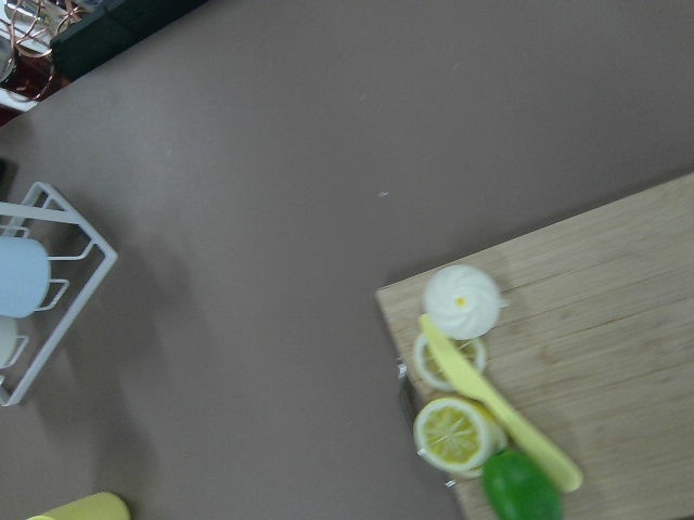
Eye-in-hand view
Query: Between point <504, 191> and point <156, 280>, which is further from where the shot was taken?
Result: Point <156, 280>.
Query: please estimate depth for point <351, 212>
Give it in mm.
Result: Approximately 465 millimetres.
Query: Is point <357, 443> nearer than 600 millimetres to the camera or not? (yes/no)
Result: Yes.
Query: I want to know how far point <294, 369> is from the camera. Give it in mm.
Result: Approximately 479 millimetres.
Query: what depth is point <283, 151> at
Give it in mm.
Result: Approximately 487 millimetres.
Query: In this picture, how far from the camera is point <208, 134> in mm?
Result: Approximately 511 millimetres.
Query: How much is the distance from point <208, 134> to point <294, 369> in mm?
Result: Approximately 251 millimetres.
